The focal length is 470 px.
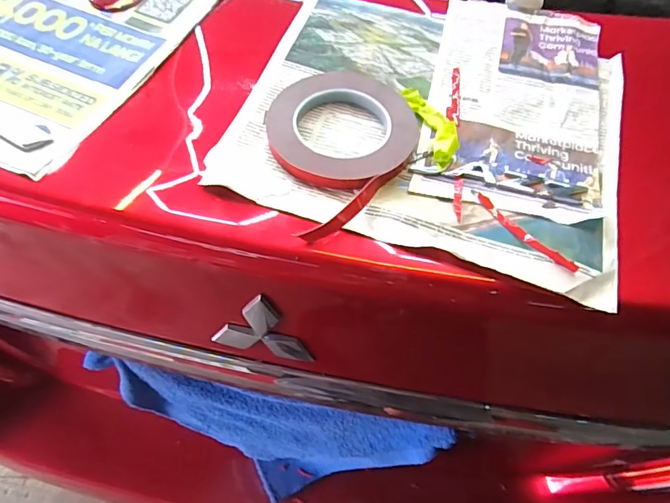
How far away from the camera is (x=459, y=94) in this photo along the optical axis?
0.438 m

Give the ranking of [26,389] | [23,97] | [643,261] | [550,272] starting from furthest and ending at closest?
[643,261] > [26,389] > [23,97] > [550,272]

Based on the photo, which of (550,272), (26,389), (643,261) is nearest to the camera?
(550,272)

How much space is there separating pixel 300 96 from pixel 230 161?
89 mm

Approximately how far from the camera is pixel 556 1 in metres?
0.522

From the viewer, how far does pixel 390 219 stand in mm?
352

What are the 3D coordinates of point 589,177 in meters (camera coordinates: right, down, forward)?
(0.213, -0.062, 0.396)

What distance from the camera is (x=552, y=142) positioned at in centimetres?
41.5

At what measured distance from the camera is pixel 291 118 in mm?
395

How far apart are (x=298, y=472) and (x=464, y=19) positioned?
0.618m

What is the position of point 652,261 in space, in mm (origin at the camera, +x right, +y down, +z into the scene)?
(911, 28, 1356)

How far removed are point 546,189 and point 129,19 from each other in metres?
0.432

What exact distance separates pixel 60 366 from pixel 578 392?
3.641 feet

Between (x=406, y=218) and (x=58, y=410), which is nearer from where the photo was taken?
(x=406, y=218)

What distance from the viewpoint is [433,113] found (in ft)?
1.381

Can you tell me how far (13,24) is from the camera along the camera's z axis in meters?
0.470

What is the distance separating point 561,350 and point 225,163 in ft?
3.539

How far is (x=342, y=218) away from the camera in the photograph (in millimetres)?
346

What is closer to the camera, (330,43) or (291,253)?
(291,253)

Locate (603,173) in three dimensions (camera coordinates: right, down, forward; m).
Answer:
(0.227, -0.066, 0.400)

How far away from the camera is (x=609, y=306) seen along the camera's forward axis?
1.070ft

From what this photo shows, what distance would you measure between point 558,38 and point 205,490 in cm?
90.7

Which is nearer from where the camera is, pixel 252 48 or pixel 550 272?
pixel 550 272
